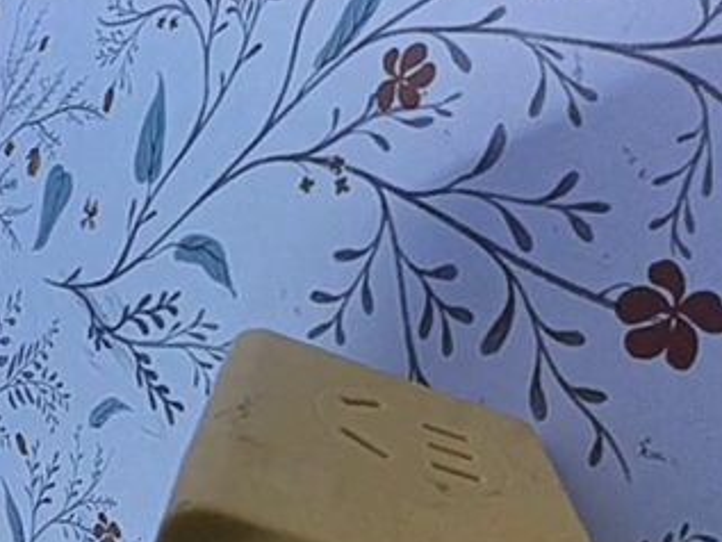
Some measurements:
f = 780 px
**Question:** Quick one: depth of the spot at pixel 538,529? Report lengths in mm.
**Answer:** I'd estimate 101 millimetres.

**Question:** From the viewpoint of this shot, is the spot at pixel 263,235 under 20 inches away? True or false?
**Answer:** True

